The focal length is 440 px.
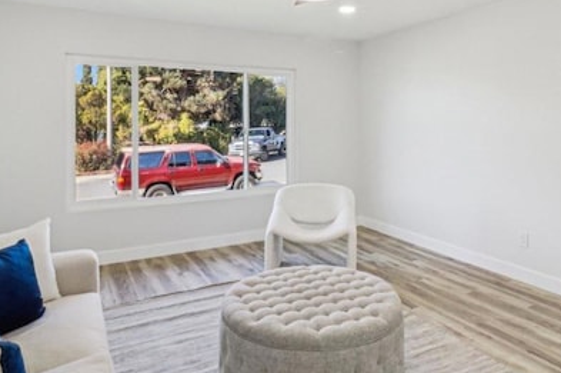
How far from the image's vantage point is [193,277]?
430 cm

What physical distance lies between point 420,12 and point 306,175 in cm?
244

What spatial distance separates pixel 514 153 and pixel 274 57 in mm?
2960

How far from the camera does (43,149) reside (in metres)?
4.47

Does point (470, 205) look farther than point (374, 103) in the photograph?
No

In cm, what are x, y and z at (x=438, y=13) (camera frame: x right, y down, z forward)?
(163, -177, 424)

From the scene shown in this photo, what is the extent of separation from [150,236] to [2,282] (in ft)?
9.24

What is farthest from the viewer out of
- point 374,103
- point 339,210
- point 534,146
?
point 374,103

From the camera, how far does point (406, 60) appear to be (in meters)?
4.98

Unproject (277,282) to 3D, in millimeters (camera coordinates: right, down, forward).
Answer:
(-2, 536, 2611)

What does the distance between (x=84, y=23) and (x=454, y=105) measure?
12.5 feet

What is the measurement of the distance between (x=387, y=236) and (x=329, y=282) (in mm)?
3121

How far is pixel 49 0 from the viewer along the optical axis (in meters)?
4.13

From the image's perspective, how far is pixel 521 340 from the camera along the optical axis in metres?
2.82

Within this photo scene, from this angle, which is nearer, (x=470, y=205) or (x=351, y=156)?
(x=470, y=205)

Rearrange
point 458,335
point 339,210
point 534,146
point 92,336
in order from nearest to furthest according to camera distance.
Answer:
point 92,336
point 458,335
point 534,146
point 339,210

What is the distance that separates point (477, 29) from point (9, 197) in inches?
185

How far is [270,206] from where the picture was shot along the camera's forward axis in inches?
219

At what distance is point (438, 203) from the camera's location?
4.74 m

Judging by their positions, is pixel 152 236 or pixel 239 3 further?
pixel 152 236

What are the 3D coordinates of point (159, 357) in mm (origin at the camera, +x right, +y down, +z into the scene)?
(-705, 1011, 2881)

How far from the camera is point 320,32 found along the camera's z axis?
523 centimetres

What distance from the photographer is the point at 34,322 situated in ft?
7.50
